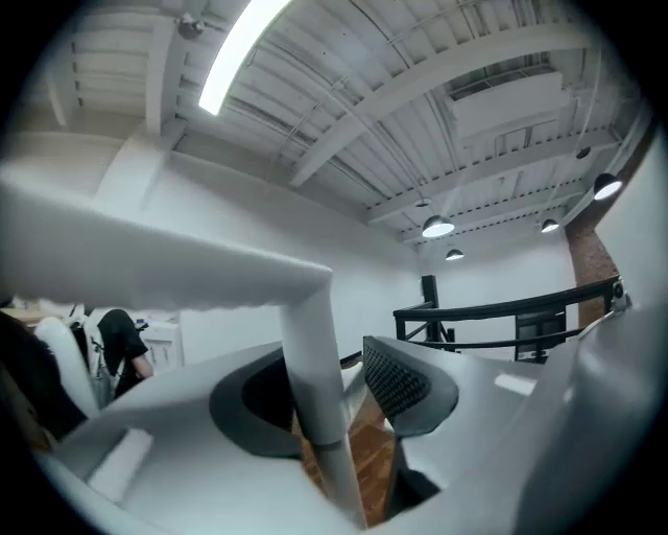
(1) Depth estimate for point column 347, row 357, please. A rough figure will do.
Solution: 94 inches
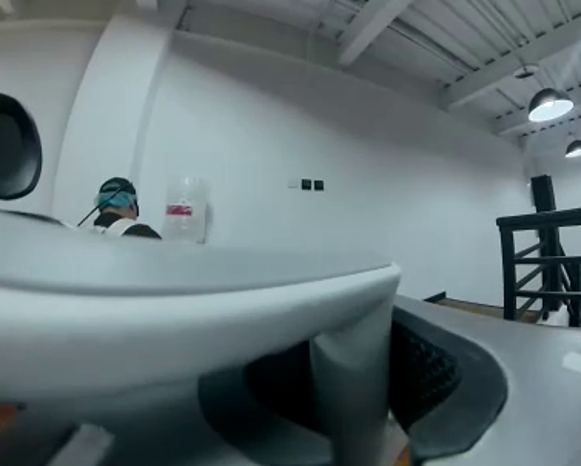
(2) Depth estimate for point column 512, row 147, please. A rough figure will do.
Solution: 132 inches
